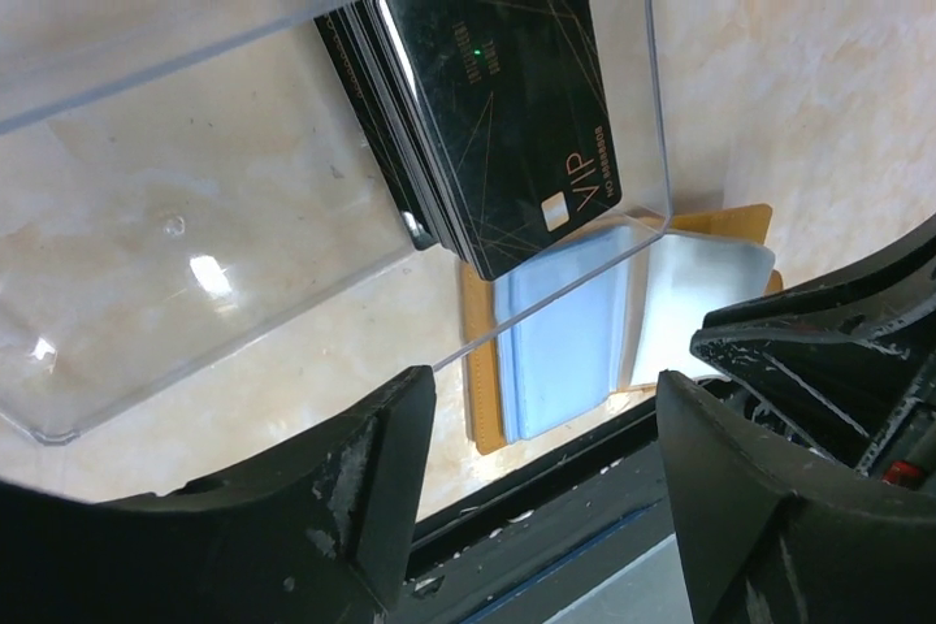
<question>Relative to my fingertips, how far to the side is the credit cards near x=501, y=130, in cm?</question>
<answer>For the credit cards near x=501, y=130: 1.1 centimeters to the left.</answer>
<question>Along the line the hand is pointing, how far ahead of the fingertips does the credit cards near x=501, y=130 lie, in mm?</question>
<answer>Close to 57 millimeters.</answer>
